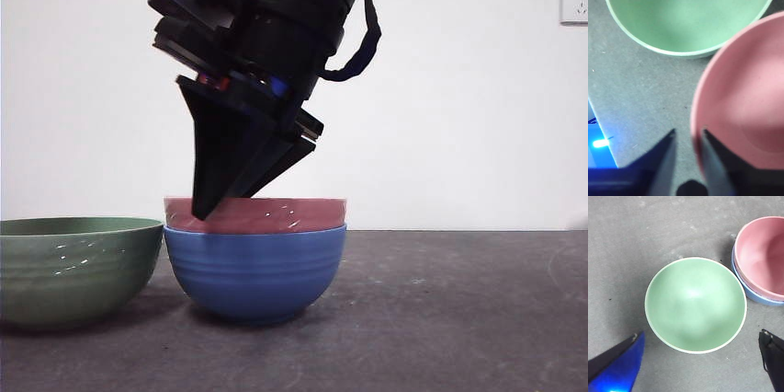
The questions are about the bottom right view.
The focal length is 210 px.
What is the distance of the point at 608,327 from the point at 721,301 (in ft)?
0.664

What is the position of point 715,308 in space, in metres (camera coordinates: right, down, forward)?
(0.053, 0.025, 0.380)

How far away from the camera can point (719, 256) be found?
1.451 ft

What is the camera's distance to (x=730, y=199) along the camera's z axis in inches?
19.86

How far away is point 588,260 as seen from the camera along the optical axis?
437mm

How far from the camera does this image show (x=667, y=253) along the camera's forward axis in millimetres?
445

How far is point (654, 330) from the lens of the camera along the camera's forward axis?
1.001 feet

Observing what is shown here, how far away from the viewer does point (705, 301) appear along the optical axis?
39.2cm

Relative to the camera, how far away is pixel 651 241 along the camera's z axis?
1.497 ft

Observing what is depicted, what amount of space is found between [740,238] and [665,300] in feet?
0.538

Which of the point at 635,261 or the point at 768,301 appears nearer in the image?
the point at 768,301

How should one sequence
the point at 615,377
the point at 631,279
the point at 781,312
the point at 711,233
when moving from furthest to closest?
the point at 711,233 > the point at 631,279 > the point at 781,312 > the point at 615,377

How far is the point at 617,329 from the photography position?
0.385m

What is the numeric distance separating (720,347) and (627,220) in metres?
0.344

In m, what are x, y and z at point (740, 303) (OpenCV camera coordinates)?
(0.084, 0.015, 0.323)

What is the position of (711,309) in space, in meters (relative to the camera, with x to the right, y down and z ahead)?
(0.046, 0.028, 0.385)

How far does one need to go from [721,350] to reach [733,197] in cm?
36.3

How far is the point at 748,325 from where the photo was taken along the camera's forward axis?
1.248ft

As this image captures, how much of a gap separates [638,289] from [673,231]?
153 mm

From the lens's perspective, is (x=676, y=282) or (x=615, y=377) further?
(x=676, y=282)

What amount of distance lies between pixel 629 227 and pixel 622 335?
0.232 metres

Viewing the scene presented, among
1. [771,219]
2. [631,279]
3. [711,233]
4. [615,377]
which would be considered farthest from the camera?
[711,233]

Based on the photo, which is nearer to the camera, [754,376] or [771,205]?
[754,376]
